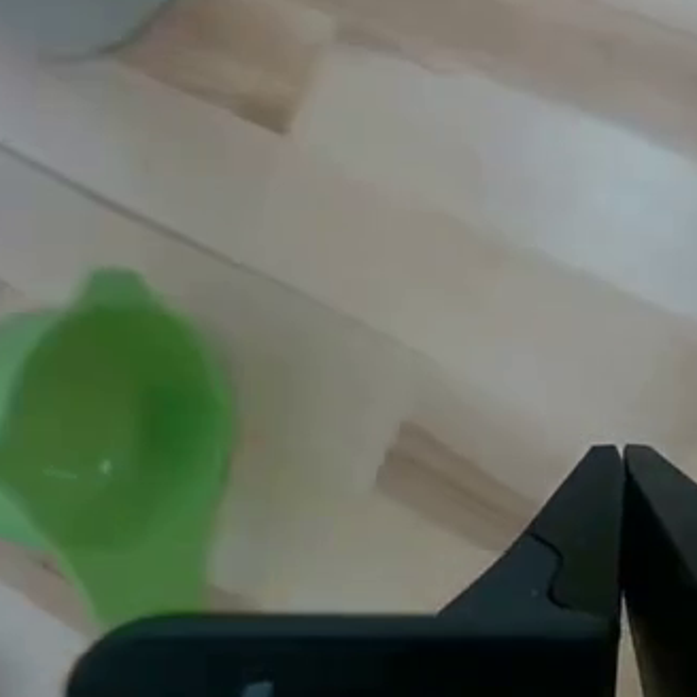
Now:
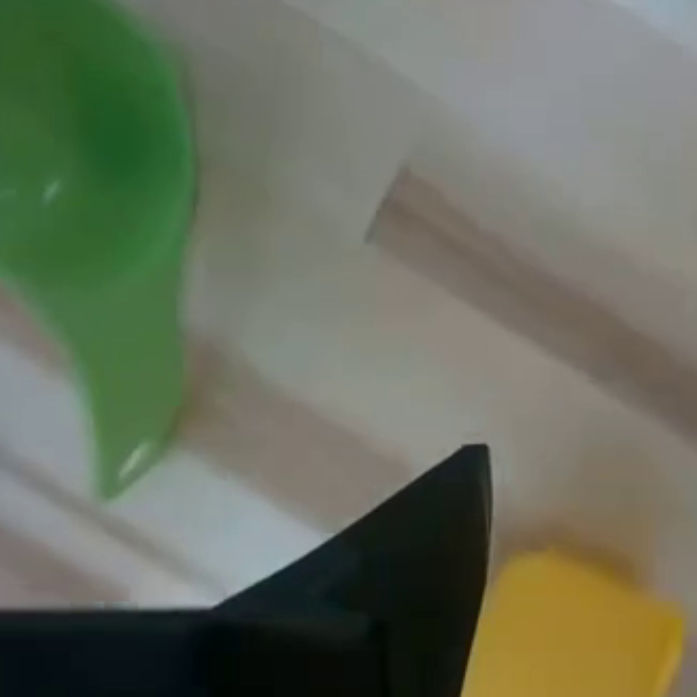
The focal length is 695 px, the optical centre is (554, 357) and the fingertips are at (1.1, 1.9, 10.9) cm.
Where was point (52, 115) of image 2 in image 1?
[116, 406]
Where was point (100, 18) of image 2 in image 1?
[166, 328]
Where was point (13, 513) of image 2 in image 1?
out of view
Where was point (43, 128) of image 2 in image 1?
[107, 417]
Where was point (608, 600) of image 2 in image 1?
out of view
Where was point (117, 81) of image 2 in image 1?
[173, 374]
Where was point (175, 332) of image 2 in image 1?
[198, 581]
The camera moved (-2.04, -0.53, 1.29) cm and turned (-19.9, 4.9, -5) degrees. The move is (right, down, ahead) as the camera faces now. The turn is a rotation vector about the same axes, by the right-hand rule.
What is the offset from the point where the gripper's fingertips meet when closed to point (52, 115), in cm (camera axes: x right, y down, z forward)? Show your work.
Same point in image 1: (116, 406)
Lens distortion: small
Without the rotation = (116, 406) rotated by (19.9, -4.9, 5) degrees = (11, 108)
Disparity in x = 11 - 52 = -41 px
Pixels from centre = 11 - 554 = -543 px
Depth = (focal length * move right - pixels from centre * move ahead) / disparity = (695 * (-2.04) - (-543) * 1.29) / (-41) = (-1417.8 - (-700.47)) / (-41) = -717.33 / (-41) = 17.5 cm
Right of the camera ≈ -12.8 cm
Down from the camera ≈ -6.2 cm
Offset = (right, down, depth) - fingertips = (-12.8, -6.2, 17.5) - (1.1, 1.9, 10.9) = (-13.9, -8.1, 6.6) cm
Between the fingers? no
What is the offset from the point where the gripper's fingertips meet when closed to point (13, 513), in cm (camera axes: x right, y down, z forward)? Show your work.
Same point in image 1: out of view, so can't triangulate
Depth ≈ 23.0 cm
Right of the camera ≈ -18.2 cm
Down from the camera ≈ 5.2 cm
Offset = (right, down, depth) - fingertips = (-18.2, 5.2, 23.0) - (1.1, 1.9, 10.9) = (-19.3, 3.3, 12.1) cm
Between the fingers? no
